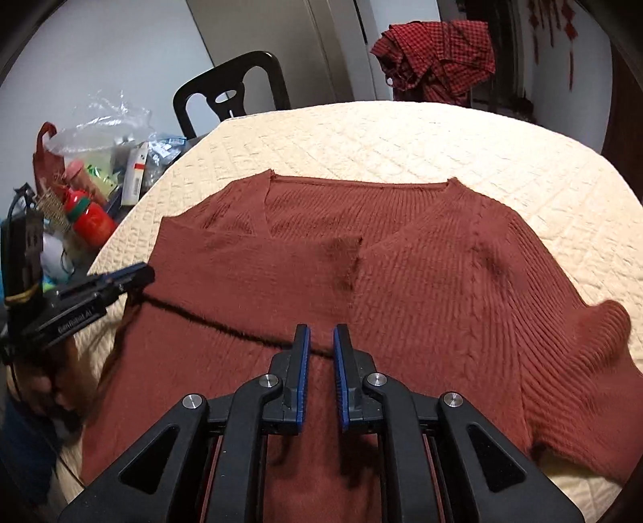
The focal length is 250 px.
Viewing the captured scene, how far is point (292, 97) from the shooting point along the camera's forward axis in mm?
860

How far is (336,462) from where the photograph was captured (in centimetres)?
9.5

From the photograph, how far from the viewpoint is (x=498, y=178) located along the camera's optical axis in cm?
19.1

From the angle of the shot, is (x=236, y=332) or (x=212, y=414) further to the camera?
(x=236, y=332)

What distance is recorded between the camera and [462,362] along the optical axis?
10.8 centimetres

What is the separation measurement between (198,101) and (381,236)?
2.834ft

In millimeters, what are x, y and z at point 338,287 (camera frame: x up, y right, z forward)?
(-10, 12, 151)

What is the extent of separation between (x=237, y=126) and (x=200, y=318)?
482 millimetres

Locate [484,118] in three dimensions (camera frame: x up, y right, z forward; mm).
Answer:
(243, 263, 274)

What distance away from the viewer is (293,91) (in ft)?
2.748

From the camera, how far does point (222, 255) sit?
196mm

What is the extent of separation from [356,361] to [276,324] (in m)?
0.070

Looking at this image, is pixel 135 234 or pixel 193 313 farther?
pixel 135 234

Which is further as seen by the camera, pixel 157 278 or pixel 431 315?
pixel 157 278

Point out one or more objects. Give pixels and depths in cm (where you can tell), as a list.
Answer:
- red checked garment (438, 56)
- rust-red ribbed V-neck sweater (462, 282): 13.3 cm
- red bottle (91, 215)
- cream quilted table cover (402, 137): 27.1 cm
- black chair (233, 89): 58.1 cm
- cuff (346, 250): 16.1 cm

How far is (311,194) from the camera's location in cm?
22.9

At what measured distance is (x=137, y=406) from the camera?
13.3 cm

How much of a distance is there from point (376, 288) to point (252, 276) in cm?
8.7
